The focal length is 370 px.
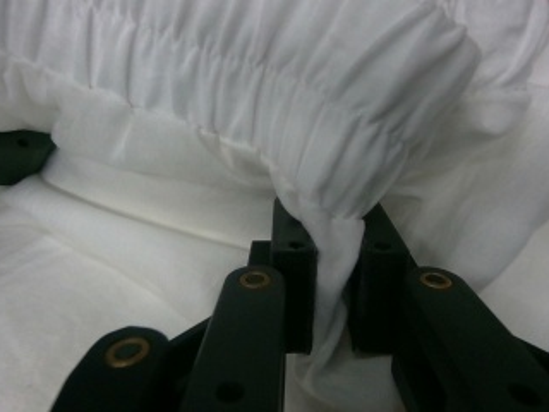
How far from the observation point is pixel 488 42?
122 mm

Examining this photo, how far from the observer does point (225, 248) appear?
114mm

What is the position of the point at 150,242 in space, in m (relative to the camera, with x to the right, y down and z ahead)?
(-0.038, 0.011, 0.116)

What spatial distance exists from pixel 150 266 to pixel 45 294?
0.106ft

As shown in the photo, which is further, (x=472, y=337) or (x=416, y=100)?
(x=416, y=100)

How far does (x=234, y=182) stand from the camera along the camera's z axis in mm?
107

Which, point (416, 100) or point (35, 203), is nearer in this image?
point (416, 100)

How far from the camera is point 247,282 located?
71mm

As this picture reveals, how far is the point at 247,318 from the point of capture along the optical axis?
61mm

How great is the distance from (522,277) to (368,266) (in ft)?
0.17

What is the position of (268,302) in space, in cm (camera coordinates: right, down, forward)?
(-0.1, 1.7, 6.5)

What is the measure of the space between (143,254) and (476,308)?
0.09m

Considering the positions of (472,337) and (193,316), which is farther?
(193,316)

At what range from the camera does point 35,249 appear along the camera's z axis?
4.96 inches

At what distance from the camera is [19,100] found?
0.300 ft

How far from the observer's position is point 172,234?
11.9 centimetres

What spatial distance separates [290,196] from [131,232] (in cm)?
5.5
